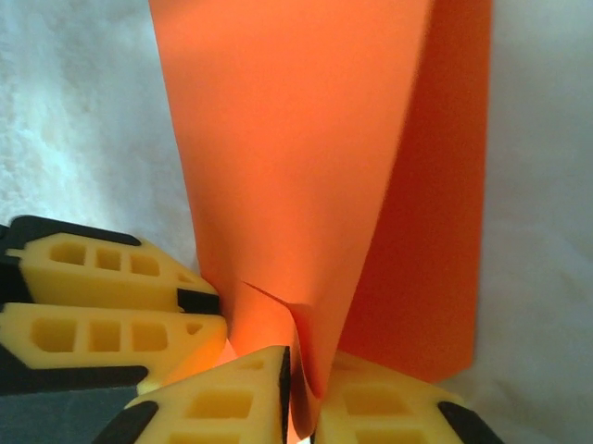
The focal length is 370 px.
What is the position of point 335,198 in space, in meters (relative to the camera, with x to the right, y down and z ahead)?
(0.010, -0.007, 0.091)

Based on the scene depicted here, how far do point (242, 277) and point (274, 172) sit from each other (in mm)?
40

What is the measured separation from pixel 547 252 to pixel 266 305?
7.9cm

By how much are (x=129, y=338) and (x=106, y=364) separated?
0.034ft

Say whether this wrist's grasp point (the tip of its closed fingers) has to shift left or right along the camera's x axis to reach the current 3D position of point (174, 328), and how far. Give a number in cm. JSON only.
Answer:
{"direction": "left", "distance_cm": 3.7}

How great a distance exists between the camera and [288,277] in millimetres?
109

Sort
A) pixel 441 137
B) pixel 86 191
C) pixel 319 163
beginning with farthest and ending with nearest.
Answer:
pixel 86 191
pixel 319 163
pixel 441 137

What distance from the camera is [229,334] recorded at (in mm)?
135

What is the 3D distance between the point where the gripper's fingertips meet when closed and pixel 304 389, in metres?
0.014

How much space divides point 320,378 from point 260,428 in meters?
0.018

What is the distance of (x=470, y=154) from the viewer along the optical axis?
0.068m

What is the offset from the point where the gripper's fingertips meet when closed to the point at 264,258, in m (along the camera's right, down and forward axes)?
(-0.011, -0.025, 0.021)

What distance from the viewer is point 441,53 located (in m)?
0.067

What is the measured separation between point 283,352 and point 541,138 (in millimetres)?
67

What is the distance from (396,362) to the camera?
0.289ft

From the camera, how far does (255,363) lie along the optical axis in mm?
80

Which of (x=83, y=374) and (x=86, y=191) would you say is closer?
(x=83, y=374)

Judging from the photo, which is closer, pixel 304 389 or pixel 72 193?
pixel 304 389

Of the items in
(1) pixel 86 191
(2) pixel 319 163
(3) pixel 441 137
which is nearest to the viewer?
(3) pixel 441 137

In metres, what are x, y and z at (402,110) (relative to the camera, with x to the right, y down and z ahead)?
(0.022, -0.024, 0.074)

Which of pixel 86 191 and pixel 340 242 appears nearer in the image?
pixel 340 242

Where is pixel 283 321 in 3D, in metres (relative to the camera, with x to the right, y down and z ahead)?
(-0.004, 0.030, 0.113)

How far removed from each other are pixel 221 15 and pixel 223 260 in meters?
0.077

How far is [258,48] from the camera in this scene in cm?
9.7

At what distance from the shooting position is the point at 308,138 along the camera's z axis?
9.3 centimetres

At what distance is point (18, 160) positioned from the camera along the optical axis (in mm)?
288

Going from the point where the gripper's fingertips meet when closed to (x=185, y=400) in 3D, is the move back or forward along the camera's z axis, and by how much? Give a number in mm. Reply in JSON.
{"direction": "back", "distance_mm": 28}
